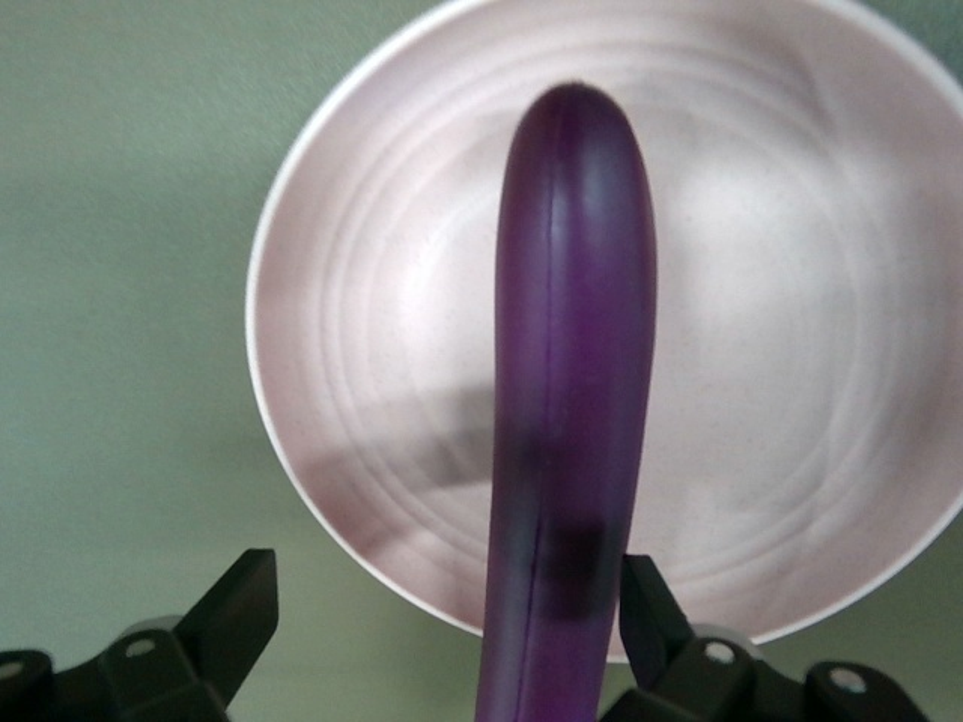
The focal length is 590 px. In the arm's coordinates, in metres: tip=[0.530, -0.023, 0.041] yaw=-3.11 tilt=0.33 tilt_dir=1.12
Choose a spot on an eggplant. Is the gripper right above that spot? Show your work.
Eggplant: pixel (569, 391)
Going straight down, the gripper lands at: (470, 514)
Error right in the picture: about 0.032 m
Error up in the picture: about 0.071 m
Picture right, in the arm's axes = (cos(yaw), sin(yaw)) = (cos(-3.11), sin(-3.11)) = (-1.000, -0.032)
Picture up, in the arm's axes = (-sin(yaw), cos(yaw)) = (0.032, -1.000)
Move = error right * picture right + error up * picture up = 0.032 * (-1.000, -0.032) + 0.071 * (0.032, -1.000) = (-0.030, -0.072) m
Goal = tip + move = (0.530, -0.023) + (-0.030, -0.072) = (0.500, -0.095) m
Length of the move = sqrt((-0.030)^2 + (-0.072)^2) = 0.078 m
Lined up (within 0.02 m)? 0.078 >= 0.02, so no
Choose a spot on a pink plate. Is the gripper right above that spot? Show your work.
Pink plate: pixel (376, 316)
Going straight down, the gripper lands at: (470, 514)
Error right in the picture: about -0.026 m
Error up in the picture: about 0.070 m
Picture right, in the arm's axes = (cos(yaw), sin(yaw)) = (cos(-3.11), sin(-3.11)) = (-1.000, -0.032)
Picture up, in the arm's axes = (-sin(yaw), cos(yaw)) = (0.032, -1.000)
Move = error right * picture right + error up * picture up = -0.026 * (-1.000, -0.032) + 0.070 * (0.032, -1.000) = (0.028, -0.069) m
Goal = tip + move = (0.530, -0.023) + (0.028, -0.069) = (0.558, -0.092) m
Length of the move = sqrt(0.028^2 + (-0.069)^2) = 0.074 m
Lined up (within 0.02 m)? 0.074 >= 0.02, so no
